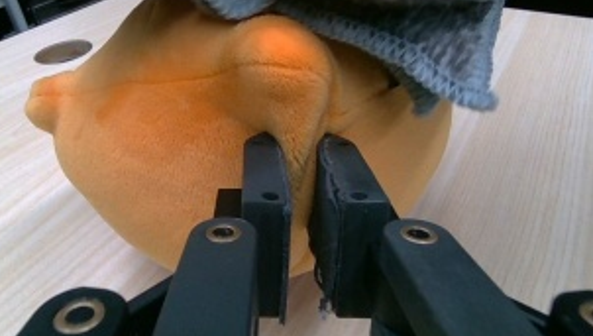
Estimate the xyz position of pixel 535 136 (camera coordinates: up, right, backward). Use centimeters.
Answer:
(1.8, 13.0, -24.4)

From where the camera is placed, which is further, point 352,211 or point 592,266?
point 592,266

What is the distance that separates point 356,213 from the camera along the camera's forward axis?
7.8 centimetres

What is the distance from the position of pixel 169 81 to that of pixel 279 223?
1.98 inches

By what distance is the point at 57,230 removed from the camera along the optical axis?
19.4 cm

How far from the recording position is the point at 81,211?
0.20 metres

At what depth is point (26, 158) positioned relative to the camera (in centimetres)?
23.7

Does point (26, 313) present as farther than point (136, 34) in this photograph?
Yes

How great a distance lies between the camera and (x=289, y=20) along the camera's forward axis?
0.318 feet

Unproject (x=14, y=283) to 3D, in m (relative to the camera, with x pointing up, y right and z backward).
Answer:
(-0.049, -0.119, -0.171)

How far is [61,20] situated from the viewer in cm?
41.7

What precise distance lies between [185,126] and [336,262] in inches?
1.99

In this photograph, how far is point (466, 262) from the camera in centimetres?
6.7

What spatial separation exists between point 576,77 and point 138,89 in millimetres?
293

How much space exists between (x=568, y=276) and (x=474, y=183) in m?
0.06

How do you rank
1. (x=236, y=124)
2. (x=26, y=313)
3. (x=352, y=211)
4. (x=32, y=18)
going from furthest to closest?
(x=32, y=18)
(x=26, y=313)
(x=236, y=124)
(x=352, y=211)

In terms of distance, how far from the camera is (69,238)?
0.19 metres

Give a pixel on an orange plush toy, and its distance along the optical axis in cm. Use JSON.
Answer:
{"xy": [177, 138], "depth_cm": 10.6}
